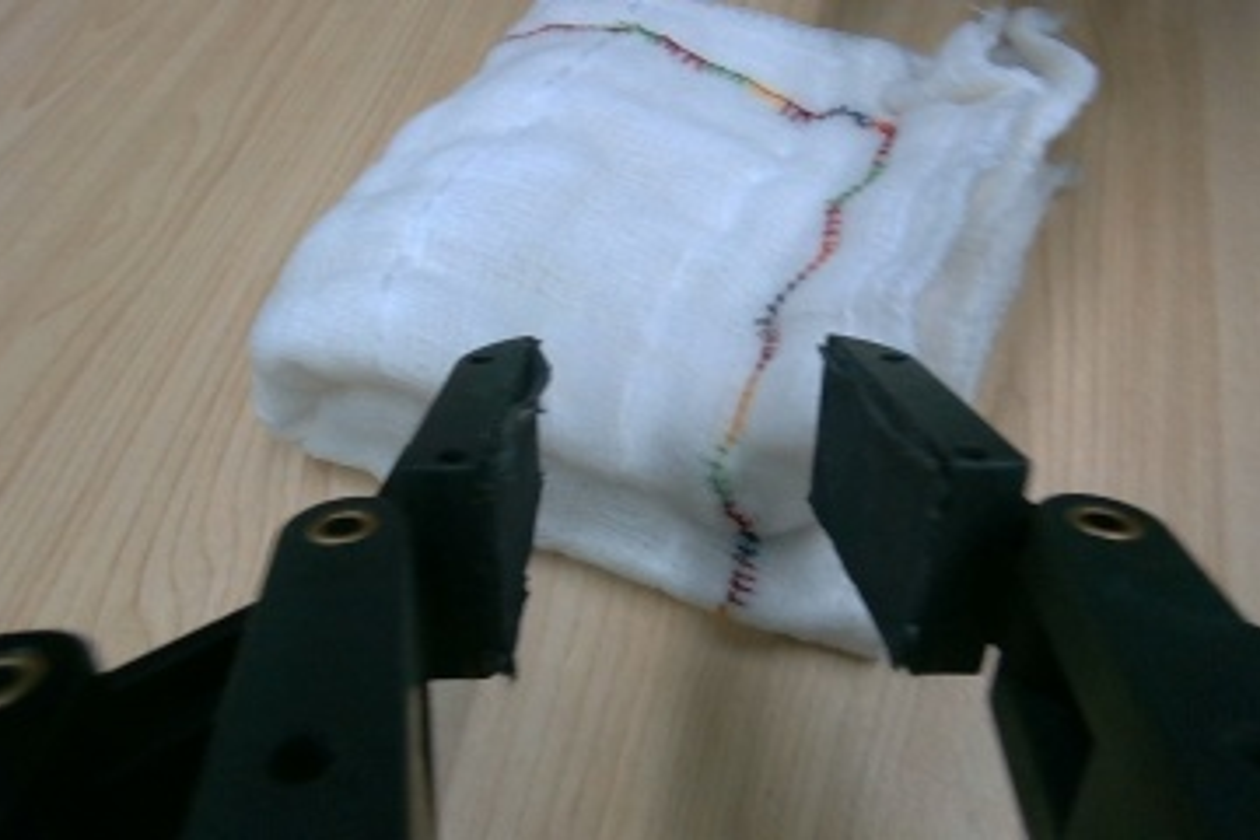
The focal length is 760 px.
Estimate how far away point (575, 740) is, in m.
0.134
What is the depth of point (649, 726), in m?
0.134
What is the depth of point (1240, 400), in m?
0.150
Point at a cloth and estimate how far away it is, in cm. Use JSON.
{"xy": [708, 183], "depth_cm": 15.6}
